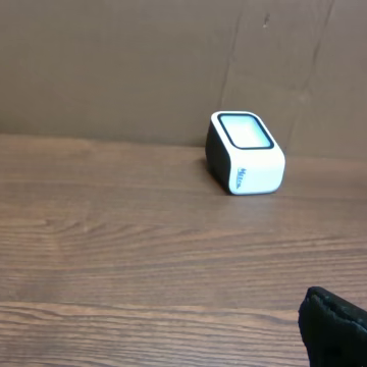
**Estimate the camera's range to point (359, 269). Tell me briefly.**
From the lens, point (359, 269) is about 15.7 in away.

**depth of the scanner at pixel (247, 152)
Tell me briefly.**
From where the picture was taken, the scanner at pixel (247, 152) is about 19.2 in away.

**What is the depth value of point (238, 135)? Tell me briefly.**
From the viewpoint of this photo, point (238, 135) is 20.1 in away.

**how far away is point (69, 150) from the camera in this shot
Tell me briefly.**
The camera is separated from point (69, 150) by 21.8 in.

